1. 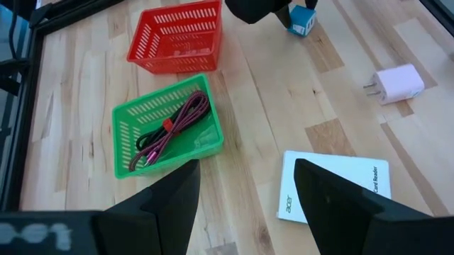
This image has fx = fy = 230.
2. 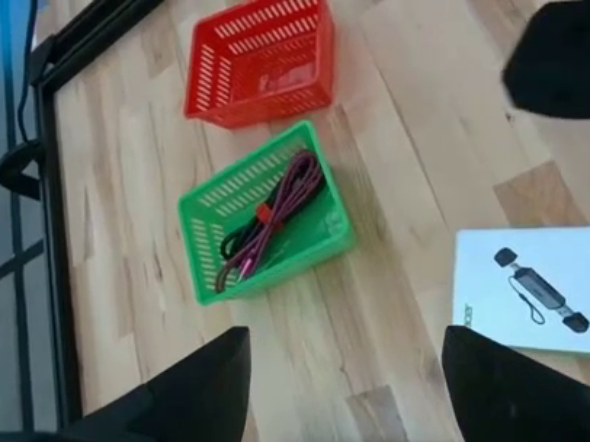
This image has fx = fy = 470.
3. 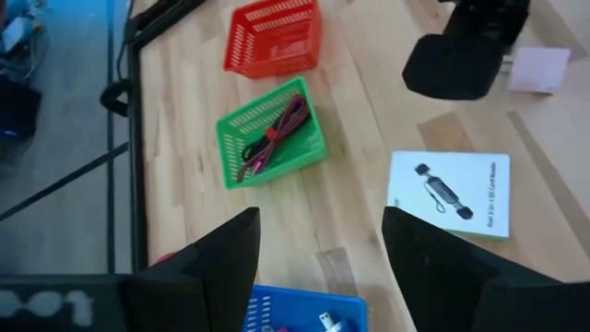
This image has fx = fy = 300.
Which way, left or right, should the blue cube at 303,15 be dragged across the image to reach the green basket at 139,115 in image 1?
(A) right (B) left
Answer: (B)
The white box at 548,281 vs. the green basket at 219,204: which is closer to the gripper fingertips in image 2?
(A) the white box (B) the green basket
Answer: (A)
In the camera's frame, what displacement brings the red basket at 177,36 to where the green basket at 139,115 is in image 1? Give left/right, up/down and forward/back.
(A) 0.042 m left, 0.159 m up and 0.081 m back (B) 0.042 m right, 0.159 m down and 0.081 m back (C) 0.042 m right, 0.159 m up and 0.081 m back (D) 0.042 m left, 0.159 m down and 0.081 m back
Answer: (D)
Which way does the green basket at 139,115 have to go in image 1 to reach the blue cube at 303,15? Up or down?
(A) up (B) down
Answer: (A)
